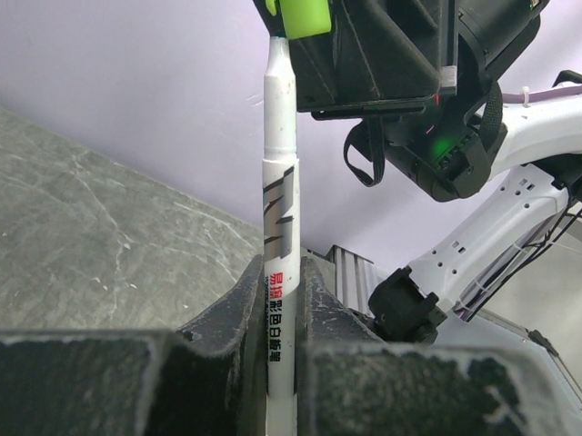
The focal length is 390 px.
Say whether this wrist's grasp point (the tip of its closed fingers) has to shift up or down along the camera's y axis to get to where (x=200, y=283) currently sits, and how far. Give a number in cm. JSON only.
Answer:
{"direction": "down", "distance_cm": 7.1}

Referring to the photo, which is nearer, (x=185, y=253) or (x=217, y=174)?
(x=185, y=253)

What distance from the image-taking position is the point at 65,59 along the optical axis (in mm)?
689

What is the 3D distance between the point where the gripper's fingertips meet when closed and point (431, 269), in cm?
35.8

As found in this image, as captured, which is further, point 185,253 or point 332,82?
point 185,253

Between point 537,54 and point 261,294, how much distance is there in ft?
2.436

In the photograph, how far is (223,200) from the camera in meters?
0.773

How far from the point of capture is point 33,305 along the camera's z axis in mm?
400

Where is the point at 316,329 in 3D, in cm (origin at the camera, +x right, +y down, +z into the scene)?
(0.5, 2.3, 8.0)

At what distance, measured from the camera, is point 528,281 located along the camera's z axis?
3.245 ft

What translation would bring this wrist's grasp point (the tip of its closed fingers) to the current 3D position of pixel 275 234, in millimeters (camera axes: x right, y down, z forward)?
(-4, -14, -42)

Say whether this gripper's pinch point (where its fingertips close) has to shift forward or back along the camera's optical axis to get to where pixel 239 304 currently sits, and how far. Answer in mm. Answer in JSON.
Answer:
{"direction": "back", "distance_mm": 54}

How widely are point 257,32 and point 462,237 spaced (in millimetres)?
451

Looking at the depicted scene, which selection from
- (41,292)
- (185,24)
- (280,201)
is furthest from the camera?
(185,24)

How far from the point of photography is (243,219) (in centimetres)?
78.5

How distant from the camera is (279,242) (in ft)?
0.353

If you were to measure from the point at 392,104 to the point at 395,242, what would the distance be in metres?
0.662

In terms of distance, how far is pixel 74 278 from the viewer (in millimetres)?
450

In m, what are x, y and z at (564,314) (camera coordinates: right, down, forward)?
(0.746, 0.264, 1.031)

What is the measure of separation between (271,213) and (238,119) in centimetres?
62.6

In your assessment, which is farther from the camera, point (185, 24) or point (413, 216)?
point (413, 216)

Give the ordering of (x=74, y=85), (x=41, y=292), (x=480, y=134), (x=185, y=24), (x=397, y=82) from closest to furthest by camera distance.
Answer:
(x=397, y=82)
(x=480, y=134)
(x=41, y=292)
(x=185, y=24)
(x=74, y=85)

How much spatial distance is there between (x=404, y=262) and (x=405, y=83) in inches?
27.72

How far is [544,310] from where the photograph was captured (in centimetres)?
102.4

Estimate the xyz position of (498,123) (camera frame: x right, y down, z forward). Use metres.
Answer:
(0.152, -0.069, 0.279)

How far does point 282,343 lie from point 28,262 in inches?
17.40

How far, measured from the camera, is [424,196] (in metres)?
0.731
